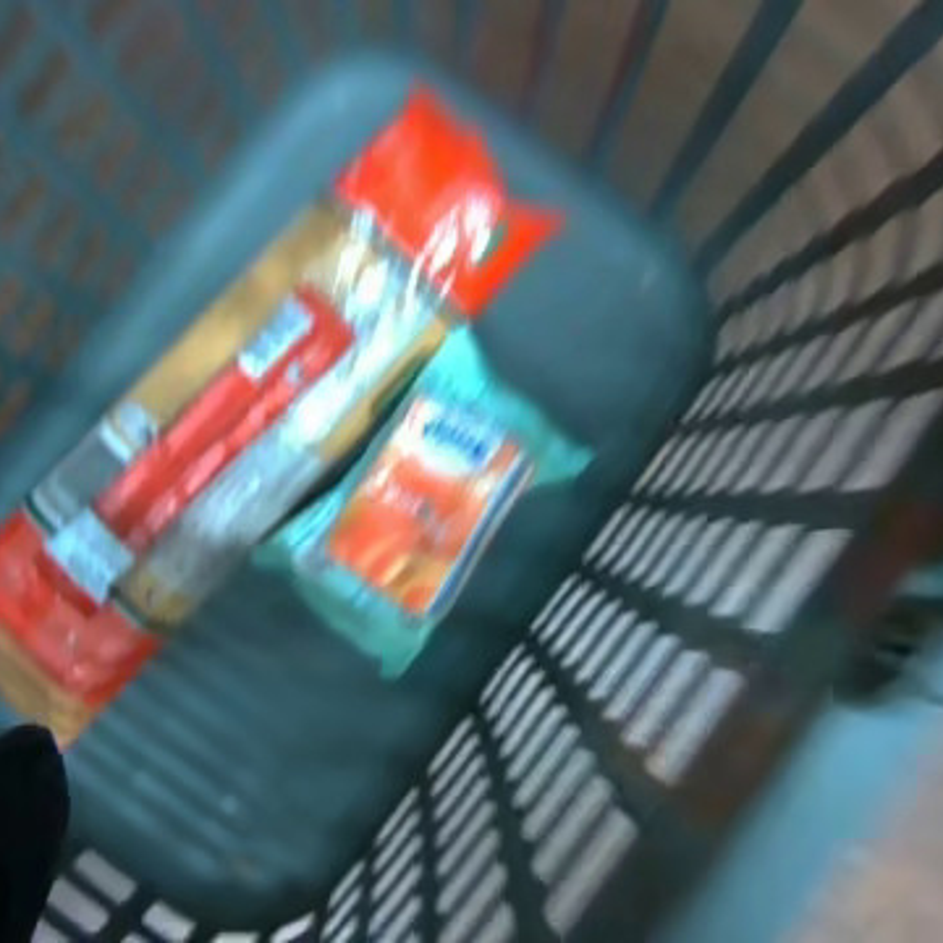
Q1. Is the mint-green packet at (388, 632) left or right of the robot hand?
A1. Going by the photo, left.

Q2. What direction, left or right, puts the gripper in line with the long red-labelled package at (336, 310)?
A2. Left, no doubt.

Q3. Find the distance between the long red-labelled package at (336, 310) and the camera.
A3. About 351 millimeters from the camera.

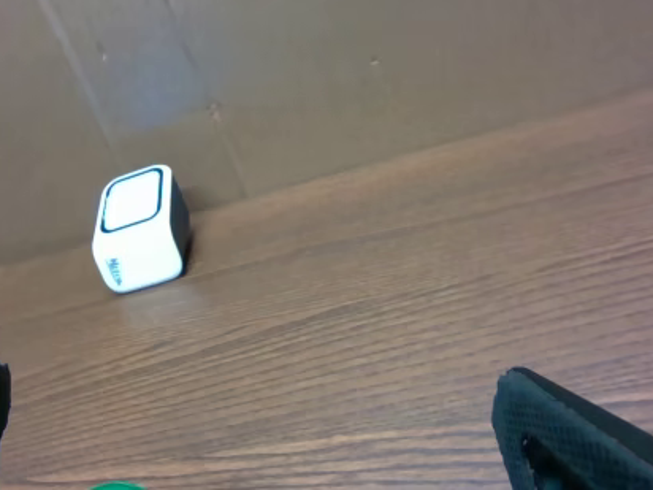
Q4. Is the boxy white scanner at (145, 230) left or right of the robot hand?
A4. Going by the photo, left.

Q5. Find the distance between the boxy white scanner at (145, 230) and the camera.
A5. About 523 millimeters from the camera.

